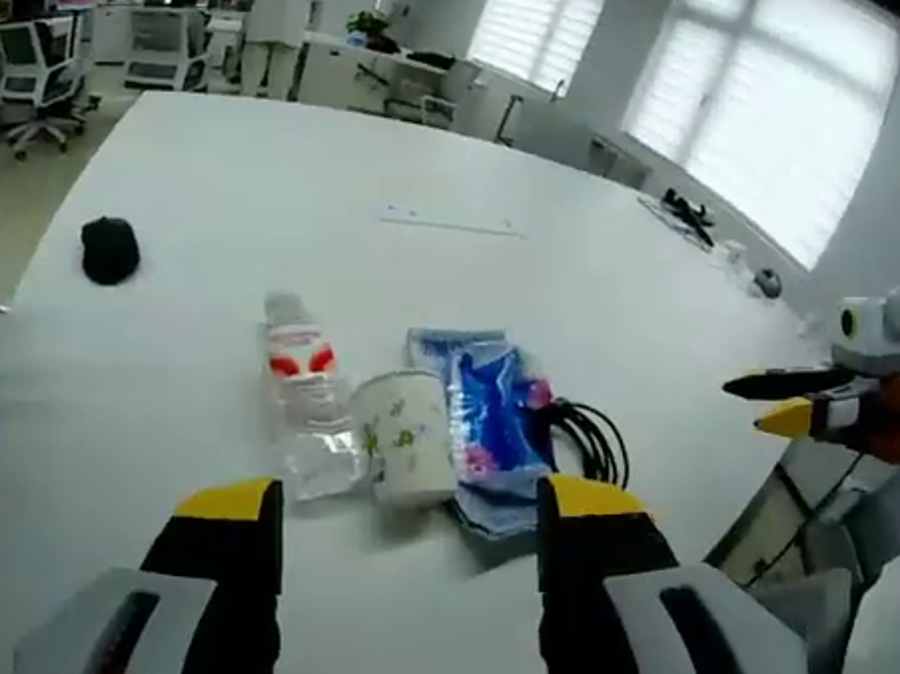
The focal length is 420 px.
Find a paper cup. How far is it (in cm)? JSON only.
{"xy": [398, 407], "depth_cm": 26.2}
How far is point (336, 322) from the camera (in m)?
0.400
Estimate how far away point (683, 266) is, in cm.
101.2
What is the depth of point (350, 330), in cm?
39.9
